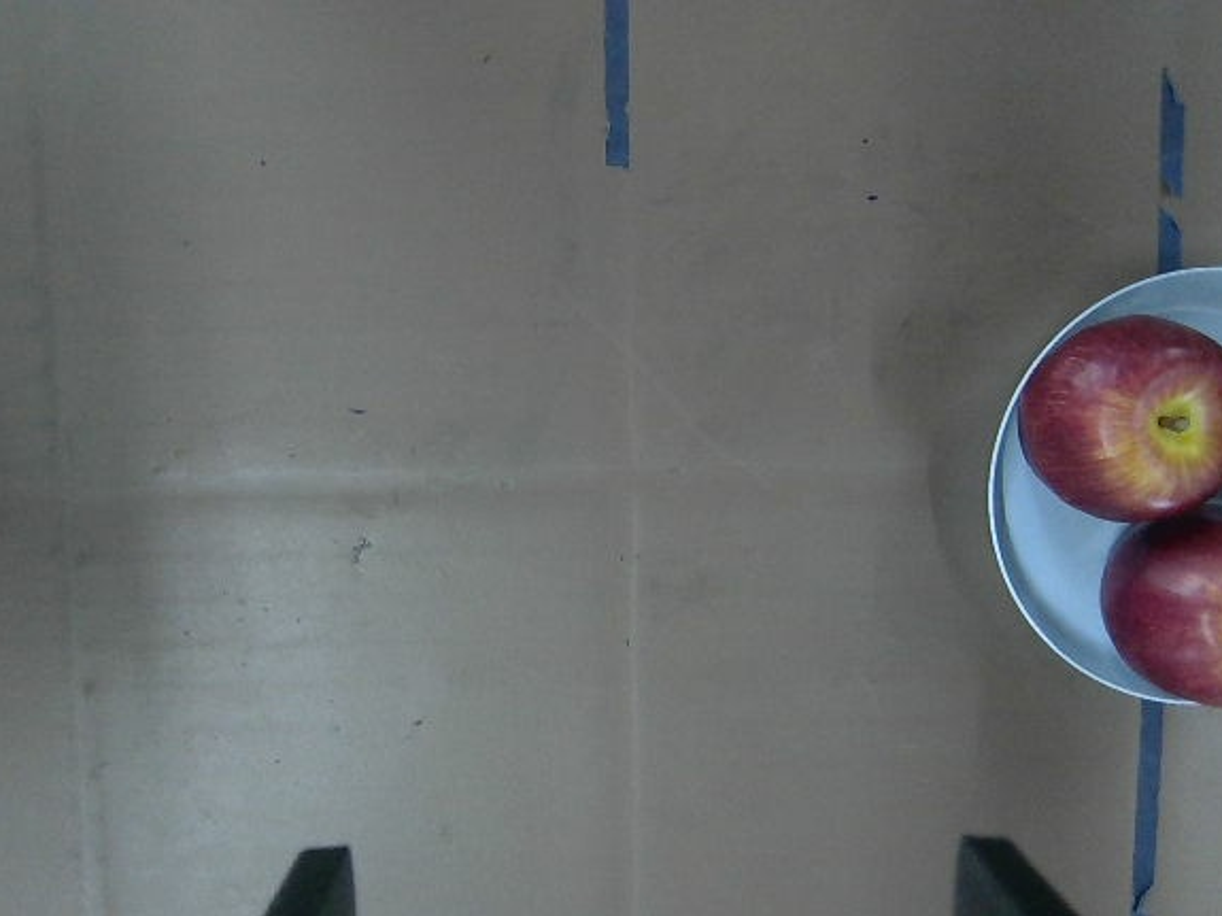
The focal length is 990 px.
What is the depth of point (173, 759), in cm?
45.0
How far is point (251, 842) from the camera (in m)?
0.453
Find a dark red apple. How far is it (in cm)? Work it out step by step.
Location: (1135, 409)
Endpoints: (1134, 317), (1134, 519)
Size in pixels = 519 - 317 = 202 px
Real size ~ 7.6 cm
Depth = focal length * real size / size in pixels = 990 * 7.6 / 202 = 37.2 cm
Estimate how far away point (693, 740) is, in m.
0.446
